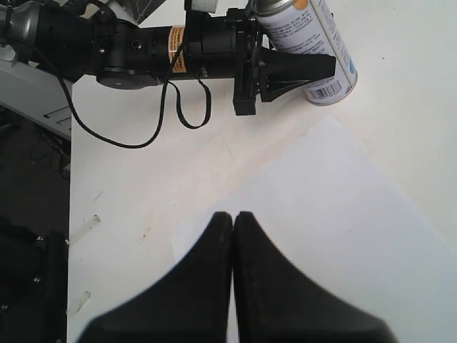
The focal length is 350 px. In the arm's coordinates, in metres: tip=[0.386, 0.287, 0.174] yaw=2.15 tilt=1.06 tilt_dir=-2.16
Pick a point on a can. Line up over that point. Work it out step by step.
Can: at (300, 26)
Going straight down, the gripper lands at: (376, 327)
Error right in the picture ≈ 0.007 m (as if seen from straight overhead; perspective puts the point's pixel left of the landing spot)
Error up in the picture ≈ 0.228 m
Picture right, in the arm's axes = (cos(yaw), sin(yaw)) = (cos(2.15), sin(2.15)) = (-0.547, 0.837)
Picture up, in the arm's axes = (-sin(yaw), cos(yaw)) = (-0.837, -0.547)
Move = error right * picture right + error up * picture up = 0.007 * (-0.547, 0.837) + 0.228 * (-0.837, -0.547) = (-0.195, -0.119) m
New position = tip + move = (0.386, 0.287) + (-0.195, -0.119) = (0.191, 0.168) m
Distance to move = sqrt((-0.195)^2 + (-0.119)^2) = 0.228 m
Lined up before the move (within 0.02 m)? 0.228 >= 0.02, so no
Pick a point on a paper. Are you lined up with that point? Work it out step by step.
Paper: at (335, 216)
Going straight down, the gripper lands at: (376, 327)
Error right in the picture ≈ -0.016 m
Error up in the picture ≈ 0.089 m
Picture right, in the arm's axes = (cos(yaw), sin(yaw)) = (cos(2.15), sin(2.15)) = (-0.547, 0.837)
Picture up, in the arm's axes = (-sin(yaw), cos(yaw)) = (-0.837, -0.547)
Move = error right * picture right + error up * picture up = -0.016 * (-0.547, 0.837) + 0.089 * (-0.837, -0.547) = (-0.066, -0.062) m
New position = tip + move = (0.386, 0.287) + (-0.066, -0.062) = (0.320, 0.225) m
Distance to move = sqrt((-0.066)^2 + (-0.062)^2) = 0.091 m
Lined up (within 0.02 m)? 0.091 >= 0.02, so no
